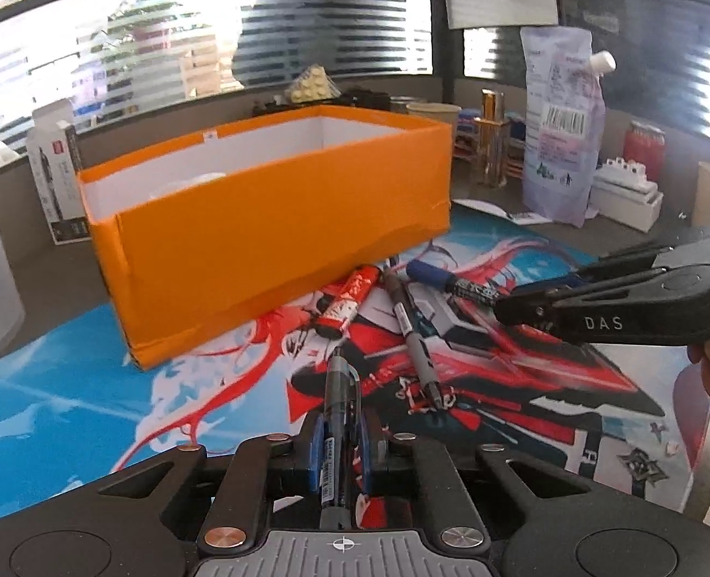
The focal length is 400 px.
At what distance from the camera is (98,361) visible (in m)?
0.240

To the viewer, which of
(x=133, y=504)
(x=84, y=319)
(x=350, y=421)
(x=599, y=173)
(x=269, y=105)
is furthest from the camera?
(x=269, y=105)

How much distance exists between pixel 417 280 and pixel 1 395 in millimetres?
335

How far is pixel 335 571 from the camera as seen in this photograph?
5.0cm

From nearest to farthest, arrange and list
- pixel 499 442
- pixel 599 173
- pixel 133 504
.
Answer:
pixel 133 504 < pixel 499 442 < pixel 599 173

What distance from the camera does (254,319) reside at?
0.899 ft

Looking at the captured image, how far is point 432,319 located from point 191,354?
161 millimetres

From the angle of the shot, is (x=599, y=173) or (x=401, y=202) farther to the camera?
(x=599, y=173)

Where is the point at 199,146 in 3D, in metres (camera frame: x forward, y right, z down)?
(0.375, -0.157, -0.147)

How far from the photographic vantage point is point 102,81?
1.332 ft

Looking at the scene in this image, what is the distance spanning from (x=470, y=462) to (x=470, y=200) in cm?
40.7

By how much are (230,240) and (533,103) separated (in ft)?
1.164

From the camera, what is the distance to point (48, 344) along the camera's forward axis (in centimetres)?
25.7

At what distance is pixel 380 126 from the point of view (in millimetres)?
392

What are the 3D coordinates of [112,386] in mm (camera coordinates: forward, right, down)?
(221, -156, 61)

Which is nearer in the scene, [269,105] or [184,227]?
[184,227]

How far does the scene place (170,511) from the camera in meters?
0.064

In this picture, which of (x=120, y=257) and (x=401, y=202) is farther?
(x=401, y=202)

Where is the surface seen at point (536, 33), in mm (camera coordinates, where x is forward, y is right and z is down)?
(361, 205, -294)

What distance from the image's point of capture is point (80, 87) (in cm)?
39.0

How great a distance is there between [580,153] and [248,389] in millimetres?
377

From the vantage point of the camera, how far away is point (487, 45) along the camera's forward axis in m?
0.630

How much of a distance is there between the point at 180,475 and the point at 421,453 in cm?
5.6
